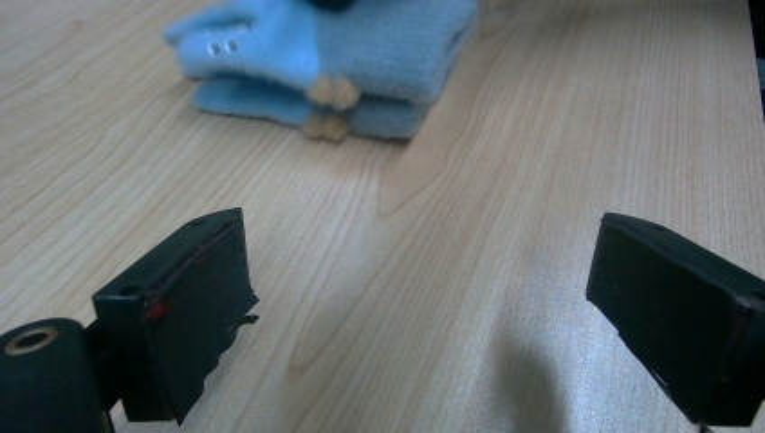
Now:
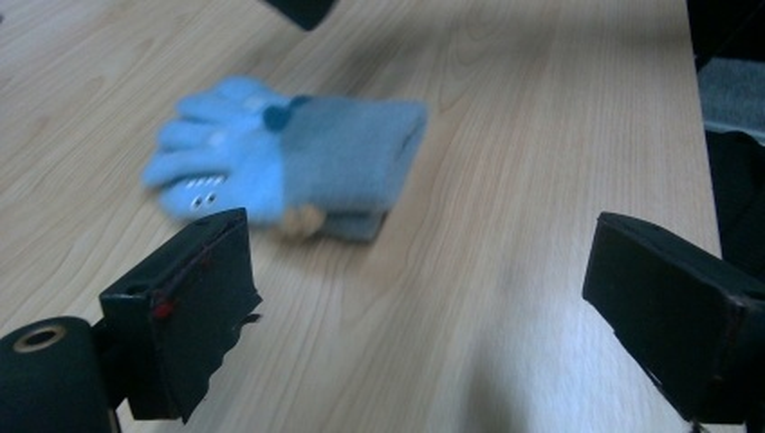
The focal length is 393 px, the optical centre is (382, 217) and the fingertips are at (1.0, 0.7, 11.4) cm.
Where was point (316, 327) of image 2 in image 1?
[351, 215]
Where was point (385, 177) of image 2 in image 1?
[433, 67]
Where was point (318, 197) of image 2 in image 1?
[358, 74]
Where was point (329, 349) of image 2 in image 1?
[365, 232]
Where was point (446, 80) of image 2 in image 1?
[489, 9]
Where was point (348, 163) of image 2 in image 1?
[394, 44]
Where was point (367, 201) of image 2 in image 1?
[410, 88]
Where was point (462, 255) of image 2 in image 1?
[503, 162]
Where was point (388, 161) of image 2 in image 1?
[438, 52]
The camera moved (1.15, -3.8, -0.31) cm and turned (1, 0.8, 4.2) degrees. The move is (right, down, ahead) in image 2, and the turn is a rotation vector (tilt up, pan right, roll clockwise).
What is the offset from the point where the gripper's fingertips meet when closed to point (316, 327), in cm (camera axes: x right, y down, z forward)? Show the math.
In image 1: (351, 215)
Lens distortion: small
Corrected for the turn = (351, 215) rotated by (-1, -0.8, -4.2) degrees = (346, 224)
Shift in y = 224 − 327 = -103 px
Pixels from centre = 224 − 217 = 7 px
Depth = (focal length × move down − pixels from centre × move ahead) ÷ shift = (393 × (-3.8) − 7 × (-0.31)) ÷ (-103) = (-1493.4 − (-2.17)) ÷ (-103) = -1491.23 ÷ (-103) = 14.5 cm
Right of the camera = (x − centre x) × depth ÷ focal length = (316 − 382) × 14.5 ÷ 393 = -2.4 cm
Down from the camera = (y − centre y) × depth ÷ focal length = (327 − 217) × 14.5 ÷ 393 = 4.1 cm
From the fingertips = (right, down, depth) − fingertips = (-2.4, 4.1, 14.5) − (1.0, 0.7, 11.4) = (-3.4, 3.4, 3.1) cm
Between the fingers? no
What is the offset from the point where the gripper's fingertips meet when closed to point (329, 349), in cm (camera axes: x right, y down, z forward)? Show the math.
In image 1: (365, 232)
Lens distortion: small
Corrected for the turn = (365, 232) rotated by (-1, -0.8, -4.2) degrees = (361, 240)
Shift in y = 240 − 349 = -109 px
Pixels from centre = 240 − 217 = 23 px
Depth = (focal length × move down − pixels from centre × move ahead) ÷ shift = (393 × (-3.8) − 23 × (-0.31)) ÷ (-109) = (-1493.4 − (-7.13)) ÷ (-109) = -1486.27 ÷ (-109) = 13.6 cm
Right of the camera = (x − centre x) × depth ÷ focal length = (329 − 382) × 13.6 ÷ 393 = -1.8 cm
Down from the camera = (y − centre y) × depth ÷ focal length = (349 − 217) × 13.6 ÷ 393 = 4.6 cm
From the fingertips = (right, down, depth) − fingertips = (-1.8, 4.6, 13.6) − (1.0, 0.7, 11.4) = (-2.8, 3.9, 2.2) cm
Between the fingers? no
